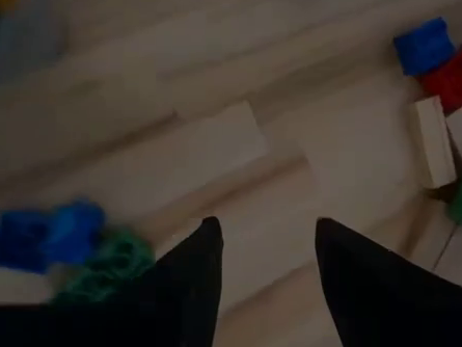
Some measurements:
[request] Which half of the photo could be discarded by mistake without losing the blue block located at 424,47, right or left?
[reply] left
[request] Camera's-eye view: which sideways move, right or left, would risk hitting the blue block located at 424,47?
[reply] right
